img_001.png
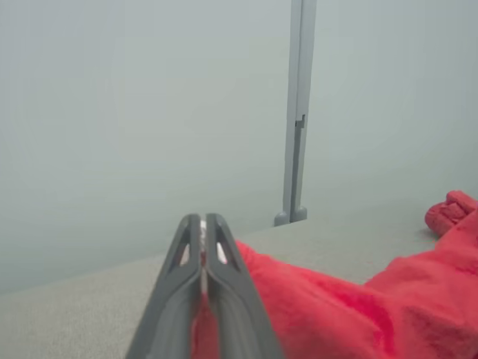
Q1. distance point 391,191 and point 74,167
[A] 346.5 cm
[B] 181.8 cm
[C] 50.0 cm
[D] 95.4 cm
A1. [D]

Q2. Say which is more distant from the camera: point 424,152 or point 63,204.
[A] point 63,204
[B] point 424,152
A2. [B]

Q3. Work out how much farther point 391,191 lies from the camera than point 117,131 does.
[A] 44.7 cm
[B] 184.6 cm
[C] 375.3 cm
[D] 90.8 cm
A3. [A]

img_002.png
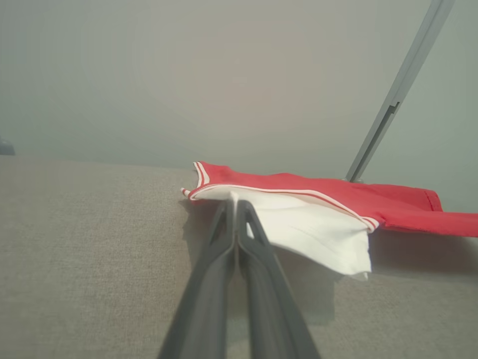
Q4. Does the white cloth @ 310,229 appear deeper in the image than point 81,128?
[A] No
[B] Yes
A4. [A]

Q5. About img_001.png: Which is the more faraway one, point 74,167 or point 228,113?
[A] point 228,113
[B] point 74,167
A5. [A]

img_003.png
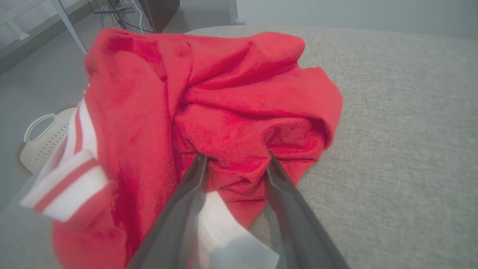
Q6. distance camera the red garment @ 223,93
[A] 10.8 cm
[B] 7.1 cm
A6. [A]

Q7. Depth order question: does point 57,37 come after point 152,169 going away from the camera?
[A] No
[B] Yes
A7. [B]

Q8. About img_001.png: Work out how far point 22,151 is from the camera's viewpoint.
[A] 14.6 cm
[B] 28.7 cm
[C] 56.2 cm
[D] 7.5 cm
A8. [C]

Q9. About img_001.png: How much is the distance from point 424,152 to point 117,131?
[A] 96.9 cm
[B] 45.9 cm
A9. [A]

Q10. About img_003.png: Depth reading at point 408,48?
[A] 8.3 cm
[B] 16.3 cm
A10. [B]

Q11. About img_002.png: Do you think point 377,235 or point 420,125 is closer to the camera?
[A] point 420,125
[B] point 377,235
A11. [B]

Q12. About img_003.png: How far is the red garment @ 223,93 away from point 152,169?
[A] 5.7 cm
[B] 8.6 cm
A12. [A]

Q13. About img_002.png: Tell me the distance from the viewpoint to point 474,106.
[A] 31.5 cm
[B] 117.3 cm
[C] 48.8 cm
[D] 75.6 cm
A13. [D]

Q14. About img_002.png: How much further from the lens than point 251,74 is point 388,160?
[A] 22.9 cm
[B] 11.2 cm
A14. [A]

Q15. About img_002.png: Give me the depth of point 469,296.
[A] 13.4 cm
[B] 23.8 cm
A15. [B]

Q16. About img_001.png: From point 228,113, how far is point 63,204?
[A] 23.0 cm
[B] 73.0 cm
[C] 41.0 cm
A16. [C]

